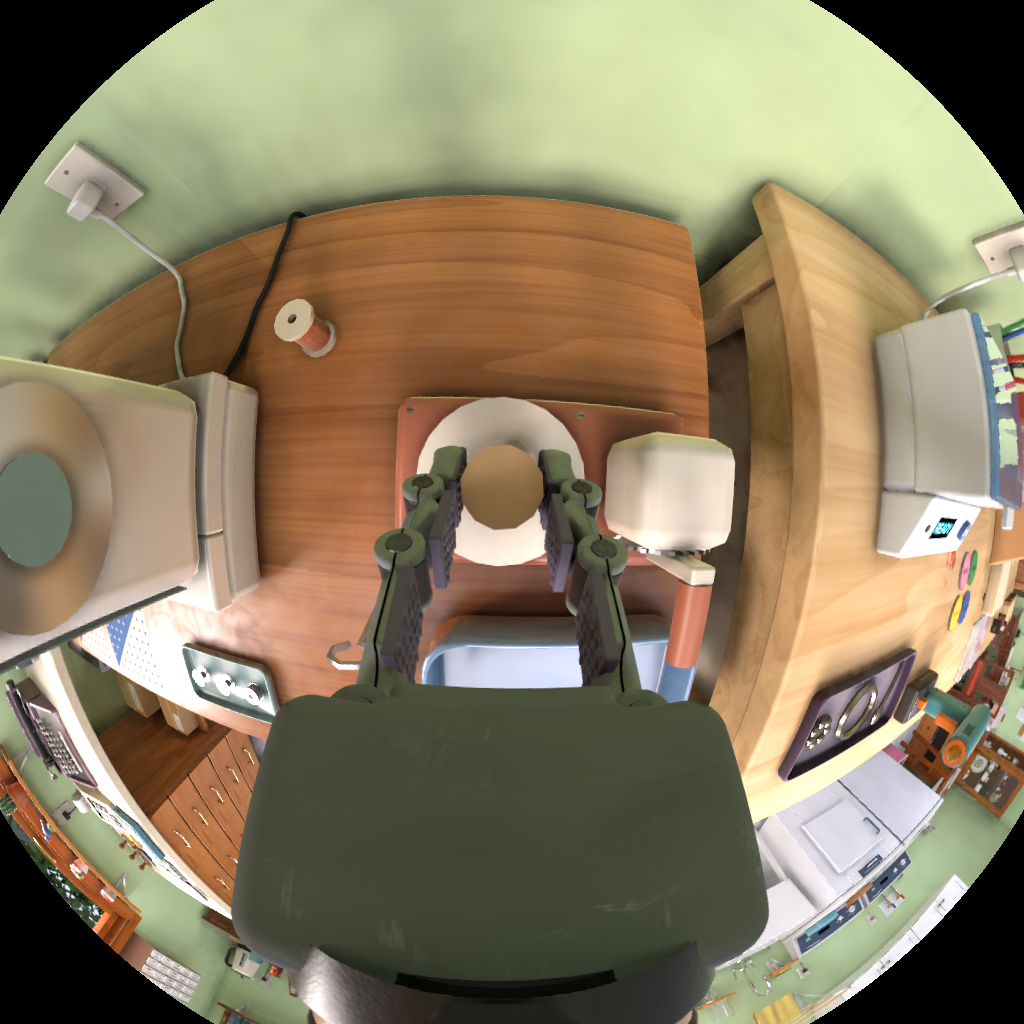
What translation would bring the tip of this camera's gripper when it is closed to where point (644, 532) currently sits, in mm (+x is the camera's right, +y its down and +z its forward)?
(68, 17, 24)

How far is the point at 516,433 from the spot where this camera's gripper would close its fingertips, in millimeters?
83

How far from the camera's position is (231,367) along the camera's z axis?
224 millimetres

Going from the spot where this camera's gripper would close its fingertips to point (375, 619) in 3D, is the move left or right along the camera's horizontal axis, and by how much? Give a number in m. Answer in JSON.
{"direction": "left", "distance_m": 0.030}

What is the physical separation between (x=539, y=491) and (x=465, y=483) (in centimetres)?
2.6

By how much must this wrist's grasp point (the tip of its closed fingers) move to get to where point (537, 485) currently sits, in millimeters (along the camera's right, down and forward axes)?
(13, -2, -17)

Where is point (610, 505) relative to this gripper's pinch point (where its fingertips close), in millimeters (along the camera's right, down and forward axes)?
(62, 3, 66)

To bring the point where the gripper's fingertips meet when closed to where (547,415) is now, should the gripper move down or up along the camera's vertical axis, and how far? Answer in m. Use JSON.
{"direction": "up", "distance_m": 0.051}

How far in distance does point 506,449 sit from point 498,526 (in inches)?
1.05

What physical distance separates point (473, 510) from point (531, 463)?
0.085 ft

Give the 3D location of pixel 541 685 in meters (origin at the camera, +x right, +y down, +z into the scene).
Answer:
(0.024, 0.142, 0.268)

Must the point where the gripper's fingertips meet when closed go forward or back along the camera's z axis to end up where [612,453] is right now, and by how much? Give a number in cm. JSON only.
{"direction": "forward", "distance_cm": 6.6}

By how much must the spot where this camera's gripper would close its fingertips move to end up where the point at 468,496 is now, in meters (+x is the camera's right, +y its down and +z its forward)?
(-0.011, 0.002, -0.017)

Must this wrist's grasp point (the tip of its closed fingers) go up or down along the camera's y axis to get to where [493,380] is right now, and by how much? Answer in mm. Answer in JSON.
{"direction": "up", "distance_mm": 88}

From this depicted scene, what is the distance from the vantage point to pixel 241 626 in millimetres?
258

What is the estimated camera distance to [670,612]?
0.889ft

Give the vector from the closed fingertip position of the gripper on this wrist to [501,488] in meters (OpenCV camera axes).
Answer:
(0.000, -0.001, -0.017)

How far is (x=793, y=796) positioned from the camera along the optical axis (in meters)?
0.211

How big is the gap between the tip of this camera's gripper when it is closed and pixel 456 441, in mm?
85

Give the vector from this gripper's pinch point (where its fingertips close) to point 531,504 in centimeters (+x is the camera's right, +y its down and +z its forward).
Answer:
(1.1, 0.5, -1.6)
